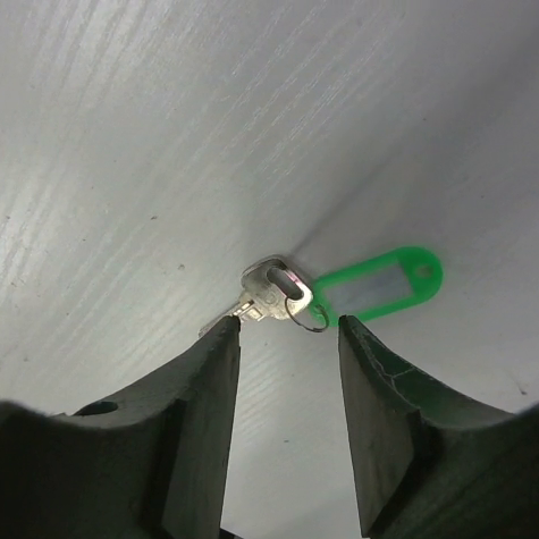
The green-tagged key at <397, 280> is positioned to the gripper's right.
